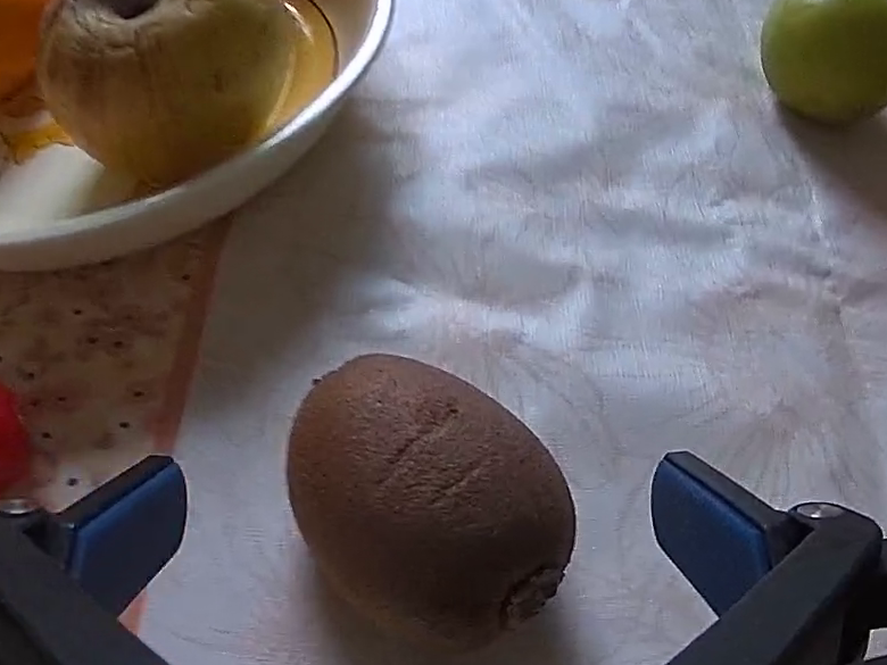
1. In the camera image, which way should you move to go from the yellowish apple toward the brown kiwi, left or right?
right
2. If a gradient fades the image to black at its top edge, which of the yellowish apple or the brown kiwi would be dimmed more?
the yellowish apple
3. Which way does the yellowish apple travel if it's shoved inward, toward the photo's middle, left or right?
right
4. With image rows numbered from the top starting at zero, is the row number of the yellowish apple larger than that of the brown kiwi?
no
